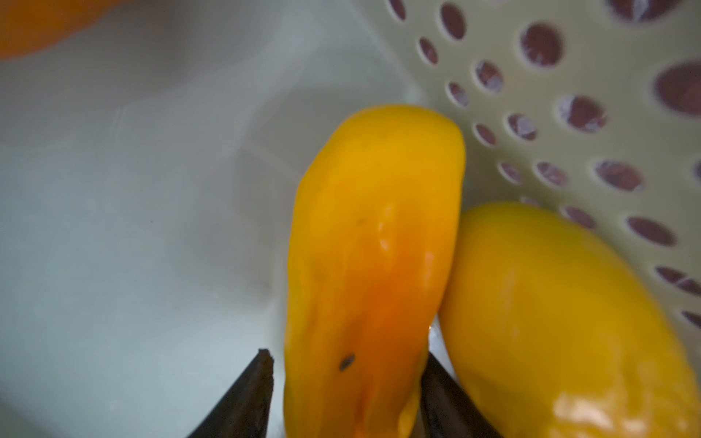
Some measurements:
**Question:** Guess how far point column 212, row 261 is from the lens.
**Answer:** 10.9 cm

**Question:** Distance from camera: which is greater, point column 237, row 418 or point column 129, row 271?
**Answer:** point column 129, row 271

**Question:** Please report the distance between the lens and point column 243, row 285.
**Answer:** 11.2 cm

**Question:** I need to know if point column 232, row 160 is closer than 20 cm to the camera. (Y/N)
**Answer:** Y

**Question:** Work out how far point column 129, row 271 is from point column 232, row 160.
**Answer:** 6.7 cm

